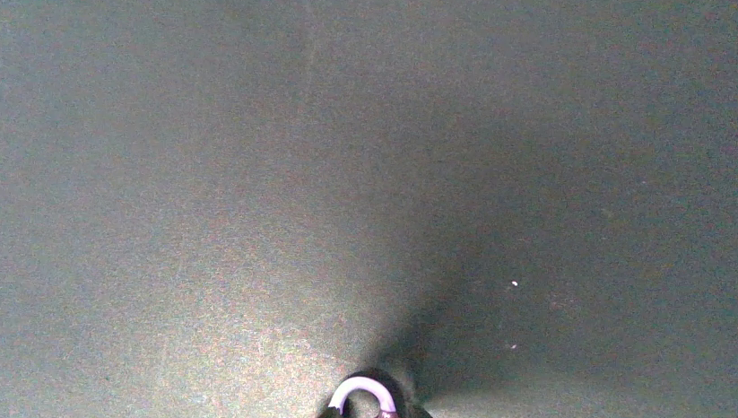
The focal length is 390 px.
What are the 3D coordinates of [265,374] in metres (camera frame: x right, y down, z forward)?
(-0.034, 0.054, 0.125)

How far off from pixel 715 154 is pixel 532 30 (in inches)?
2.28

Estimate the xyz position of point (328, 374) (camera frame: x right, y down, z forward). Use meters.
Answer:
(-0.013, 0.052, 0.121)

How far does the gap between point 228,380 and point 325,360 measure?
35 mm

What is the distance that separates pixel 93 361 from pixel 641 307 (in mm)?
178

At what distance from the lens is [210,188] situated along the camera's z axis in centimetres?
12.6

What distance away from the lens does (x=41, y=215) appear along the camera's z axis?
138mm

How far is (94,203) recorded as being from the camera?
0.134 metres

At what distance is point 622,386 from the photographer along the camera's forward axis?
107mm

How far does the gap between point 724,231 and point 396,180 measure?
0.287 feet

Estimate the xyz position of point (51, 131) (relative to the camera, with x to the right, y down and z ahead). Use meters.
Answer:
(-0.114, -0.028, 0.136)

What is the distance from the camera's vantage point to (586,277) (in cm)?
10.8

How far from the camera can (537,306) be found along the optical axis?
0.362ft

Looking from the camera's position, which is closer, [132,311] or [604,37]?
[604,37]

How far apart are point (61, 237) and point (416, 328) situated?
12.9 cm

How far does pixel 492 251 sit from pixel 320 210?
0.053 meters

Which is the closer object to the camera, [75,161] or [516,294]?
[516,294]

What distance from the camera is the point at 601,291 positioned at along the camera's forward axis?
10.8 centimetres

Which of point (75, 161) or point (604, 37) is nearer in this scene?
point (604, 37)

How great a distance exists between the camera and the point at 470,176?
4.42 inches

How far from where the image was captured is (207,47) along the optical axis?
0.125 m
